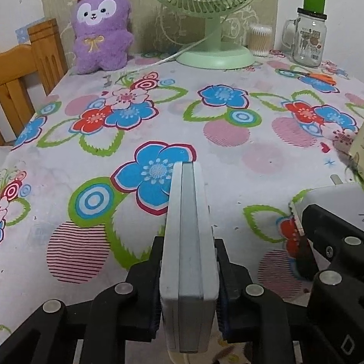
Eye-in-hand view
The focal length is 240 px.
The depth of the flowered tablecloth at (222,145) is 25.0 cm.
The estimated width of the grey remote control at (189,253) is 1.9 cm.
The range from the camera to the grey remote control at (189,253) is 8.3 cm.
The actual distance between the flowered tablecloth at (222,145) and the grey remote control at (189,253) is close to 18.4 cm.
